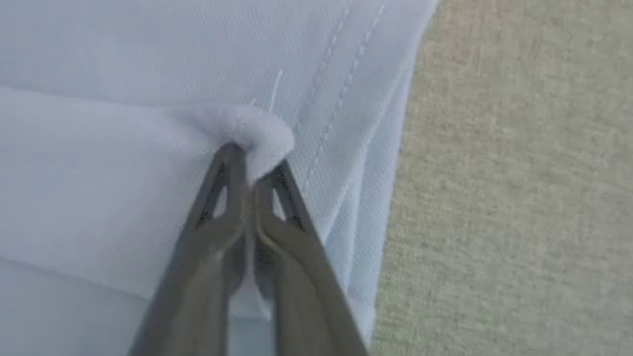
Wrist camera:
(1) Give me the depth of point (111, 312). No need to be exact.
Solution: 107 mm.
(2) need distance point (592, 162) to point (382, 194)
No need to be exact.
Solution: 61 mm.
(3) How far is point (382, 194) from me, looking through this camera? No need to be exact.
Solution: 124 mm.
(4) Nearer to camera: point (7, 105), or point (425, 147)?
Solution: Point (7, 105).
